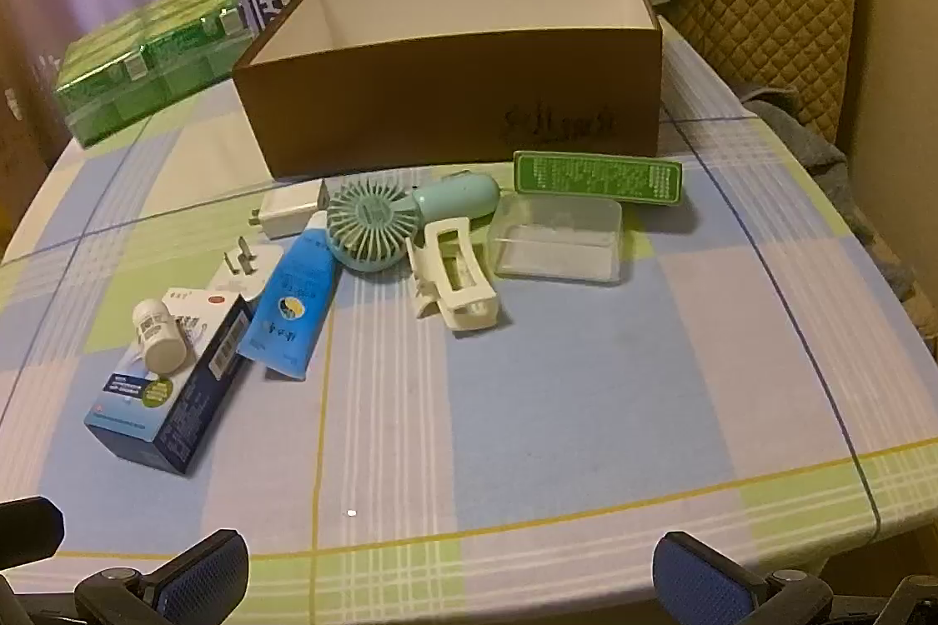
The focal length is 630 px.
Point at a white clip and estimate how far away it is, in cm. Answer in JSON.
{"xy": [468, 305], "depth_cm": 36.8}
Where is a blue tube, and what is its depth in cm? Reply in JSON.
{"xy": [292, 309], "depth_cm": 40.7}
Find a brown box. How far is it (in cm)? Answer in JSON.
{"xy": [477, 57], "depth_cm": 41.6}
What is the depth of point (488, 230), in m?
0.445
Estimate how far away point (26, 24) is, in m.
1.292
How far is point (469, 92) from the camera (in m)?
0.442
